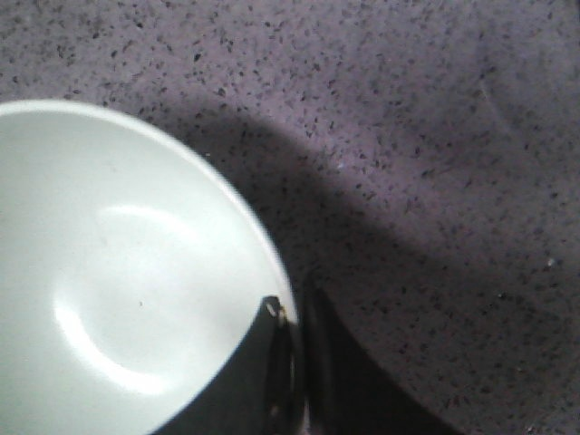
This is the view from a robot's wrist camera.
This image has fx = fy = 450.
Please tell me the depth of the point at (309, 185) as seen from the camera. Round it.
Approx. 0.17 m
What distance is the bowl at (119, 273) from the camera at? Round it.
Approx. 0.16 m
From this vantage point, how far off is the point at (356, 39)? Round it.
Approx. 0.16 m
